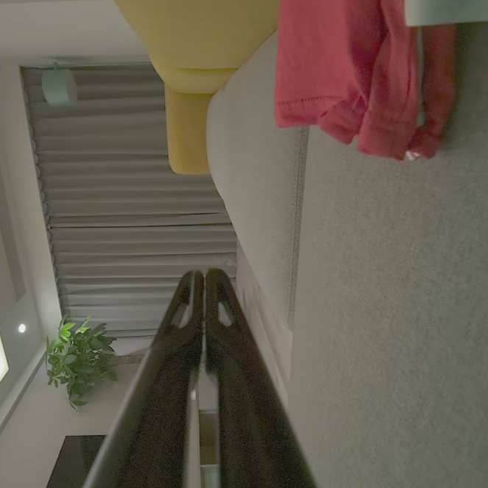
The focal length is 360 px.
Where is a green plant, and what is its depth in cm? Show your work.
Position in the image: (78, 360)
Edges: (47, 382), (106, 334)
Size in pixels = √((106 - 47)² + (382 - 334)²) = 76 px
Actual size ≈ 74.6 cm
Depth = focal length × actual size / size in pixels = 360 × 74.6 / 76 = 353.4 cm
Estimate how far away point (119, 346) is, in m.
4.110
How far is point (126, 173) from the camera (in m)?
3.630
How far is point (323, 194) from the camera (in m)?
0.314
